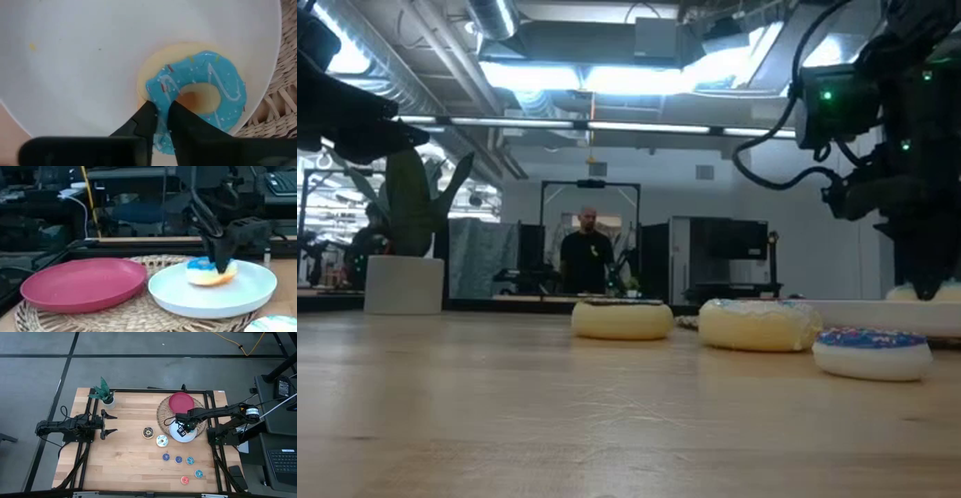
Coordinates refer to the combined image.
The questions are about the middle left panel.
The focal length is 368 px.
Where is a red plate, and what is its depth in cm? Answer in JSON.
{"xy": [83, 282], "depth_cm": 61.9}
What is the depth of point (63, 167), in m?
1.857
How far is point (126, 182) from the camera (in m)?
1.006
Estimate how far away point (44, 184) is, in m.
1.809
